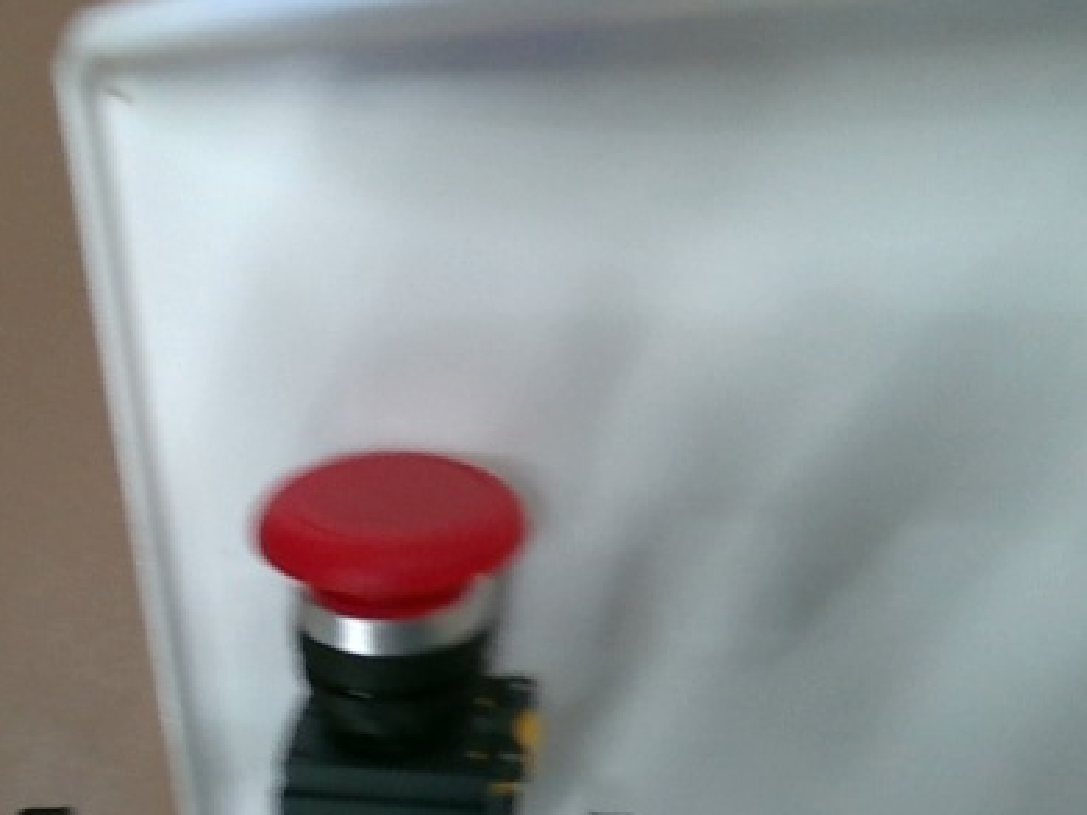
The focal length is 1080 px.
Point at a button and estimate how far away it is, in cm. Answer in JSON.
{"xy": [393, 524], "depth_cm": 16.2}
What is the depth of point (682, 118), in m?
0.173
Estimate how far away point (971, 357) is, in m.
0.179
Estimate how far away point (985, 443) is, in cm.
18.3
